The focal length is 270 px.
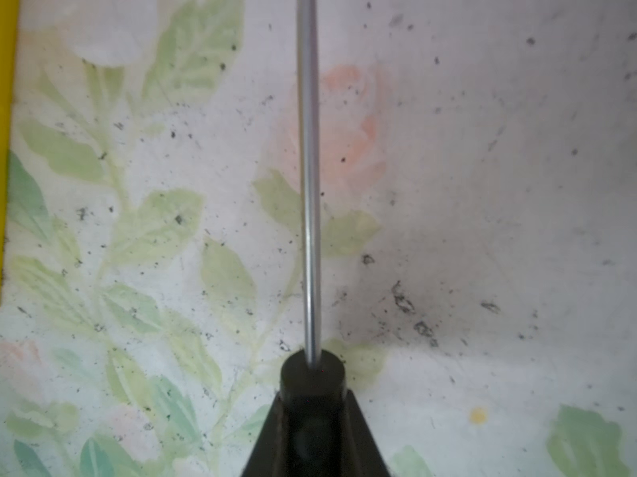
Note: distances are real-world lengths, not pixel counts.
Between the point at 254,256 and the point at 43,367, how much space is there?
0.16m

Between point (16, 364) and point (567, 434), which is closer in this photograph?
point (567, 434)

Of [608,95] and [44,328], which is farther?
[44,328]

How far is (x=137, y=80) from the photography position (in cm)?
10.9

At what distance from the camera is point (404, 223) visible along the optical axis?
104 millimetres

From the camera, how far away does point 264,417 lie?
0.445 feet

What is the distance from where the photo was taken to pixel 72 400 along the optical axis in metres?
0.16

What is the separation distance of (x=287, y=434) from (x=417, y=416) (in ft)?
0.26

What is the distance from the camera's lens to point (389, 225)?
105 millimetres

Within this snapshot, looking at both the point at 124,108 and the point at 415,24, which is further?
the point at 124,108

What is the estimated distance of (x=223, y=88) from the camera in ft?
0.34

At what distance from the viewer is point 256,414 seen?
136 millimetres

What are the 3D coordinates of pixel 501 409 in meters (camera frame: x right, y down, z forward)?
(0.078, 0.068, 0.113)

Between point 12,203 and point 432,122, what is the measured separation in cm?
19.8

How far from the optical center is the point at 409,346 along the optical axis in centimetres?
11.4

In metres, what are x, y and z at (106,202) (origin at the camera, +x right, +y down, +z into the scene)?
(-0.099, -0.016, 0.125)

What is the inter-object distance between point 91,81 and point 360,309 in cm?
14.4
